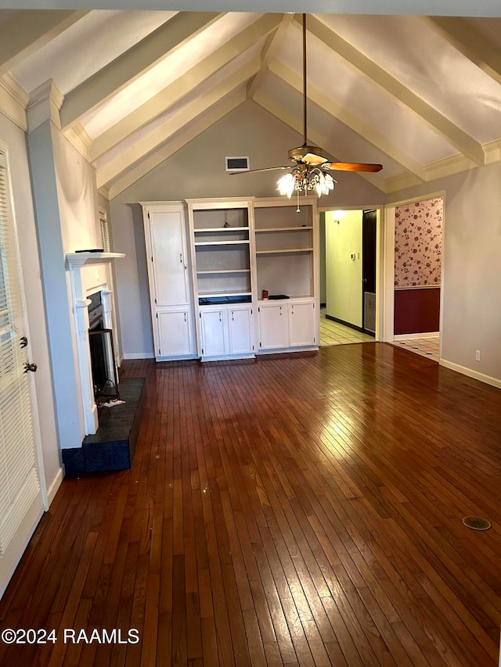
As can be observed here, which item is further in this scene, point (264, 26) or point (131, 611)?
point (264, 26)

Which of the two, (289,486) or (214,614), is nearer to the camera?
(214,614)

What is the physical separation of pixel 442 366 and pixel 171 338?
4.04 metres

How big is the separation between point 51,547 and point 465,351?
498 centimetres

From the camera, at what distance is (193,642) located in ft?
6.16

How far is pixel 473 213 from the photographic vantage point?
17.1 feet

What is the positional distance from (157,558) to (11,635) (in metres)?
0.72

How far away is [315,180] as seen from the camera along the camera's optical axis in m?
3.93

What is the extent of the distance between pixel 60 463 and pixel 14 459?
0.97 m

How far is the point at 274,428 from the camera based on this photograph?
4.20 meters

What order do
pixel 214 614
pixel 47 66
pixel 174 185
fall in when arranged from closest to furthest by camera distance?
pixel 214 614
pixel 47 66
pixel 174 185

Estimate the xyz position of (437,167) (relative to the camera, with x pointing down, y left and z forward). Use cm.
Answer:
(-216, -243, 578)

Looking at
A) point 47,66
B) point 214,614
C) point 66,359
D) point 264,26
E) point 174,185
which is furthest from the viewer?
point 174,185

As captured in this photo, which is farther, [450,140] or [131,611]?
[450,140]

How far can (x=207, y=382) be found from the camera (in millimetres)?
5828

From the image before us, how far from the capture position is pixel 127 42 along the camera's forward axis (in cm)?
315

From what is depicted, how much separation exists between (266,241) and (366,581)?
597cm

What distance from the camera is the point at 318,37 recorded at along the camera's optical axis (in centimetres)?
455

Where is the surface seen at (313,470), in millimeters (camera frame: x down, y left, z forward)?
(1032, -475, 3342)

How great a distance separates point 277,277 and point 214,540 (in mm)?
5535

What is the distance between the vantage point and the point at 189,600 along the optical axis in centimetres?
211

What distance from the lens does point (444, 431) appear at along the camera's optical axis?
3.94 metres

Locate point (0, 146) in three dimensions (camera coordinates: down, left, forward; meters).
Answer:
(-1.03, 1.38, 2.45)
